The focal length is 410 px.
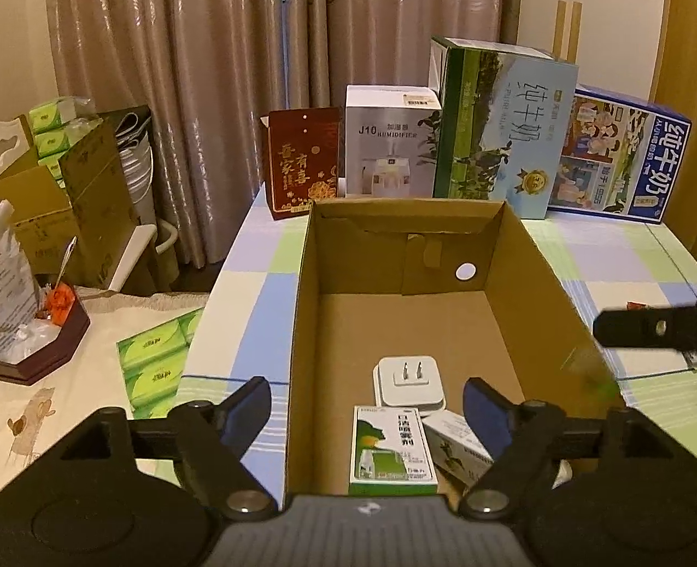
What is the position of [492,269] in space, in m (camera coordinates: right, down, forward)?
(0.170, -0.017, 0.464)

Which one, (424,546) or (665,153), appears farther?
(665,153)

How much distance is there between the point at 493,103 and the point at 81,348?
0.945m

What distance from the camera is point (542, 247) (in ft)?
1.887

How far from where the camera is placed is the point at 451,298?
19.11 inches

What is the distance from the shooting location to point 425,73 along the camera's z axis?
1.314m

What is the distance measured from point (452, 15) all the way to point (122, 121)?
3.986 feet

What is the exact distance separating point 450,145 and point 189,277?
142.3 cm

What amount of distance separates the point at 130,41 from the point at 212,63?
1.214 feet

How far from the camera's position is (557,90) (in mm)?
486

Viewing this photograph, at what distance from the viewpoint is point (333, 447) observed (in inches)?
13.32

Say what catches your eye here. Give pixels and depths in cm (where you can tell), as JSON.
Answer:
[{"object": "white humidifier box", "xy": [392, 143], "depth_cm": 55.5}, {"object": "green-and-white carton", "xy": [390, 452], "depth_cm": 26.5}, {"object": "checked tablecloth", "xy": [672, 426]}, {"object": "tall green milk carton", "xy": [504, 129], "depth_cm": 53.4}, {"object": "blue milk carton", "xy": [620, 156], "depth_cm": 57.3}, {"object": "white plug adapter", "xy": [408, 381], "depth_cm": 35.7}]

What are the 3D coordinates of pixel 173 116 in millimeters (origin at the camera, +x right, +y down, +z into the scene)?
(-676, -633, 1366)

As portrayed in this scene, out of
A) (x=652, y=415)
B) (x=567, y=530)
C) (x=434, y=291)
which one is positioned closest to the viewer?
(x=567, y=530)

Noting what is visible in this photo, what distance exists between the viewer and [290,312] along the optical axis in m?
0.473

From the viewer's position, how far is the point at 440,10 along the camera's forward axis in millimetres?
1186

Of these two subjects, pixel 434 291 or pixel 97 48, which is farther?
pixel 97 48

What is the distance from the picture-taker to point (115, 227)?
1.110 meters
